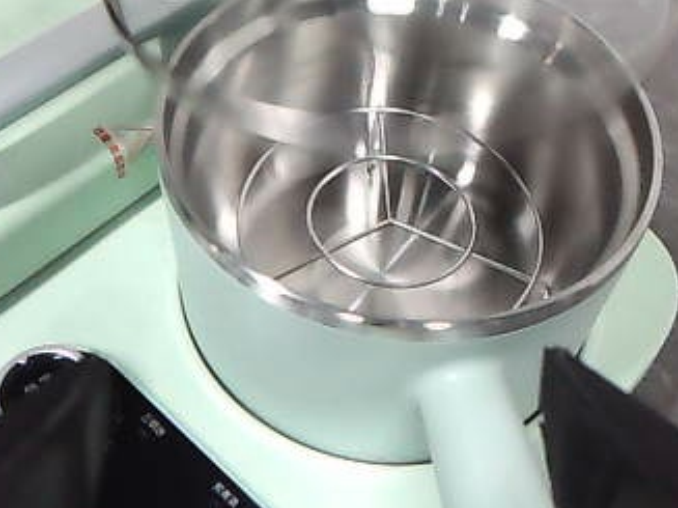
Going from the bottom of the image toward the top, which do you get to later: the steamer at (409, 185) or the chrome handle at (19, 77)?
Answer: the chrome handle
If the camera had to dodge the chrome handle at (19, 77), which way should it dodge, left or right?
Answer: right
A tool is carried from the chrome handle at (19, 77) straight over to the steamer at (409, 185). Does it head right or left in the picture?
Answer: right
